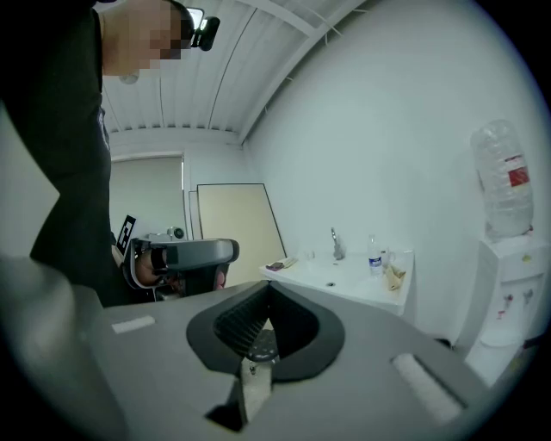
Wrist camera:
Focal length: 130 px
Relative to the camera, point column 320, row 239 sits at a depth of 1.148 meters.
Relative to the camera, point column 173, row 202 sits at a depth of 1.603 meters.
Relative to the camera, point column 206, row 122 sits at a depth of 1.704 meters.
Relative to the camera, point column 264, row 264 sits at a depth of 1.468 meters.
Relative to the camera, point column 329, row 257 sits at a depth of 1.038 meters.
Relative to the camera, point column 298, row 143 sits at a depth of 1.232 meters.
